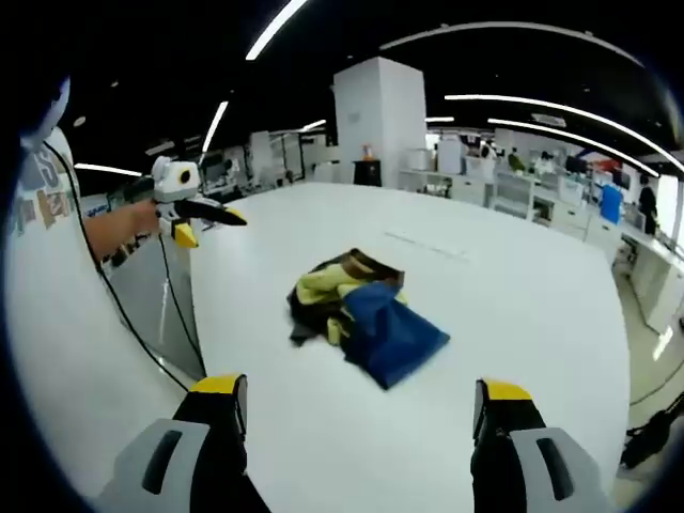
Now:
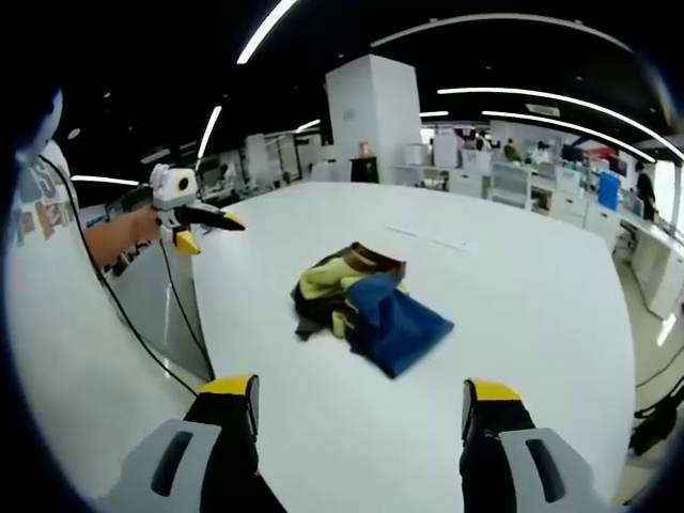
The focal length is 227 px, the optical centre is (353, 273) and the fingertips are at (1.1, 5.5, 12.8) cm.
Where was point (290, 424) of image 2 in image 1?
[281, 430]
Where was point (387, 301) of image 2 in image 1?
[384, 310]
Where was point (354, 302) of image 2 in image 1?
[350, 311]
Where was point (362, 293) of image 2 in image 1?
[359, 301]
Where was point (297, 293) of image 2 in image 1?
[293, 297]
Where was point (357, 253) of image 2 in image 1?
[355, 260]
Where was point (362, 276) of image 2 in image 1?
[360, 284]
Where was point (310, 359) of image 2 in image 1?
[304, 365]
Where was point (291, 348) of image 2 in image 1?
[285, 353]
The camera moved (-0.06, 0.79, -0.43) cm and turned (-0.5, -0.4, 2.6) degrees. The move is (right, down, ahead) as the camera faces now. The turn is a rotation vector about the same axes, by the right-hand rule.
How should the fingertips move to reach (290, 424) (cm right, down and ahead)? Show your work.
Same point in image 1: (281, 430)
Lens distortion: too large to triangulate
Depth by eye ≈ 20.7 cm
Right of the camera ≈ -7.1 cm
Down from the camera ≈ 17.1 cm
Offset = (right, down, depth) − fingertips = (-7.1, 17.1, 20.7) − (1.1, 5.5, 12.8) = (-8.2, 11.6, 7.9) cm
Would closing now pinch that exact spot? no
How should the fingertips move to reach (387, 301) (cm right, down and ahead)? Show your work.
Same point in image 1: (384, 310)
Lens distortion: small
With the camera's turn undone = (384, 310) rotated by (0.5, 0.4, -2.6) degrees = (387, 307)
Shift in y = 307 − 301 = 6 px, too small to triangulate
Depth by eye ≈ 29.6 cm
Right of the camera = (x − centre x) × depth / focal length = (387 − 353) × 29.6 / 227 = 4.4 cm
Down from the camera = (y − centre y) × depth / focal length = (301 − 273) × 29.6 / 227 = 3.7 cm
Offset = (right, down, depth) − fingertips = (4.4, 3.7, 29.6) − (1.1, 5.5, 12.8) = (3.3, -1.8, 16.8) cm
Would closing now pinch that exact spot? no
